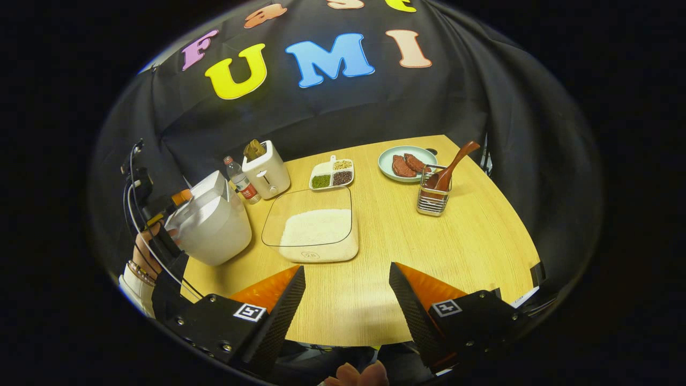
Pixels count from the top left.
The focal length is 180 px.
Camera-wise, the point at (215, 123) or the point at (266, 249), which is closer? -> the point at (266, 249)
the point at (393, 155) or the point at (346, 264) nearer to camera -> the point at (346, 264)
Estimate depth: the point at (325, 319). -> 27.0 cm
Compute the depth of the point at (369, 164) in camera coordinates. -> 61.9 cm
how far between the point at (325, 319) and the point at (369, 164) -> 56.3 cm
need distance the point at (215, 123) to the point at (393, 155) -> 85.0 cm
